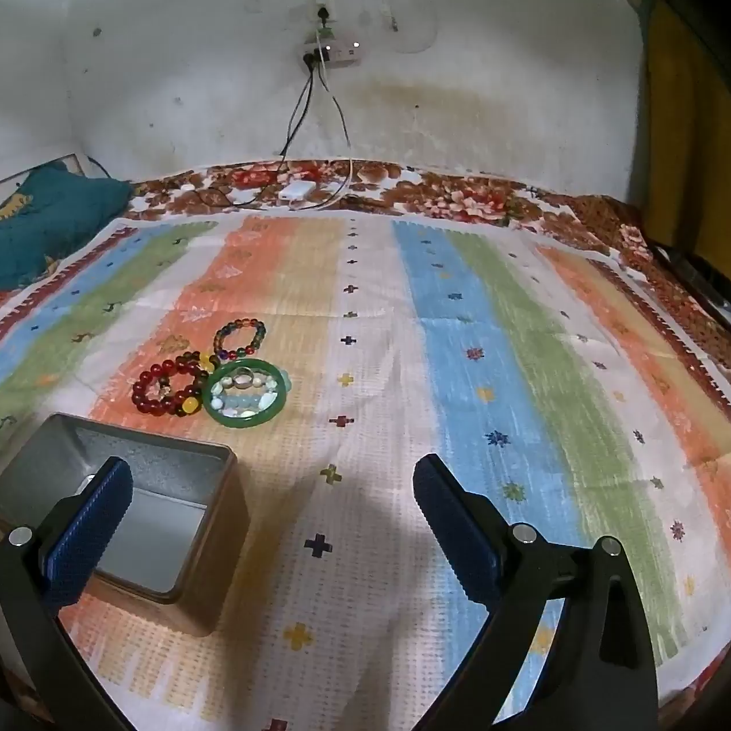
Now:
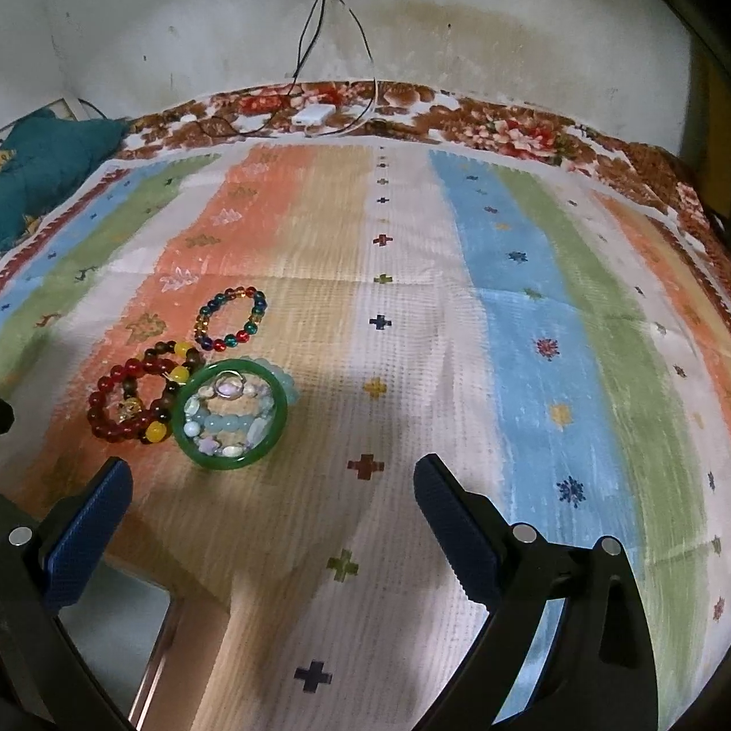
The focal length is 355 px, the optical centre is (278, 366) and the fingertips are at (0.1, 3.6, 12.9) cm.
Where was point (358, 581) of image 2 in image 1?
[342, 485]
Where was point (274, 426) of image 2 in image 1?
[277, 399]
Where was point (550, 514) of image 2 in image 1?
[480, 452]
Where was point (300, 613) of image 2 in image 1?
[302, 508]
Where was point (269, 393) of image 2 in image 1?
[273, 379]
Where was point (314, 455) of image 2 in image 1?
[305, 416]
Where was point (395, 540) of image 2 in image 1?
[366, 459]
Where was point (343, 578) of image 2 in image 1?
[331, 482]
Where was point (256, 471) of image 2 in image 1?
[265, 427]
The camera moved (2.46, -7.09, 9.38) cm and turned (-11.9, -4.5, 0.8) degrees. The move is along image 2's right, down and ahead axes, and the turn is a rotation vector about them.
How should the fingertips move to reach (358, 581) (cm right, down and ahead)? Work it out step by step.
Match in image 1: (342, 485)
Lens distortion: too large to triangulate
Estimated depth ≈ 14.5 cm
Right of the camera ≈ 3.8 cm
Down from the camera ≈ 10.4 cm
Offset = (right, down, depth) - fingertips = (3.8, 10.4, 14.5) - (0.1, 3.6, 12.9) = (3.7, 6.8, 1.6) cm
If I closed now, would that point be between the fingertips? no
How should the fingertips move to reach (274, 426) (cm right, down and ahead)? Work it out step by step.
Match in image 1: (277, 399)
Lens distortion: small
Without the rotation = (277, 399) rotated by (11.9, 4.5, -0.8) degrees = (305, 325)
Shift in y = 325 - 426 = -101 px
Pixels from centre = 325 - 366 = -41 px
Depth = (focal length × move down - pixels from centre × move ahead) / shift = (355 × (-7.09) - (-41) × 9.38) / (-101) = (-2516.95 - (-384.58)) / (-101) = -2132.37 / (-101) = 21.1 cm
Right of the camera = (x - centre x) × depth / focal length = (274 - 278) × 21.1 / 355 = -0.2 cm
Down from the camera = (y - centre y) × depth / focal length = (426 - 366) × 21.1 / 355 = 3.6 cm
Offset = (right, down, depth) - fingertips = (-0.2, 3.6, 21.1) - (0.1, 3.6, 12.9) = (-0.3, 0.0, 8.2) cm
If I closed now, would that point be between the fingertips? no
